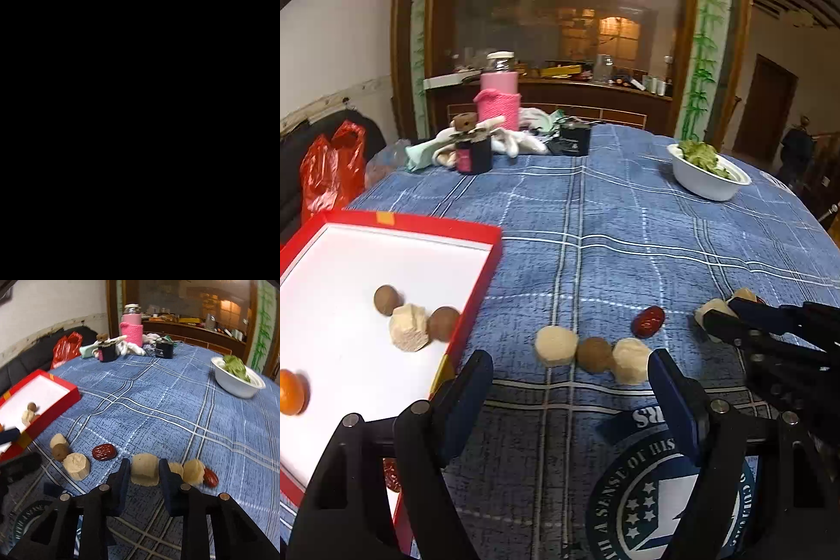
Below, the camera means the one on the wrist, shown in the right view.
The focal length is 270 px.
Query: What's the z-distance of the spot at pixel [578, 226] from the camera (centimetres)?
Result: 27.3 cm
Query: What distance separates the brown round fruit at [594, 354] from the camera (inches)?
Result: 6.0 in
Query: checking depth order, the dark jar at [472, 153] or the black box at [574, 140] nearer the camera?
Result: the dark jar
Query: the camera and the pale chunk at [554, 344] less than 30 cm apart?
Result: yep
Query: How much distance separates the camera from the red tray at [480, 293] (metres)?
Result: 0.188 m
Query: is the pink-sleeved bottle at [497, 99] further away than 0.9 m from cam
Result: nope
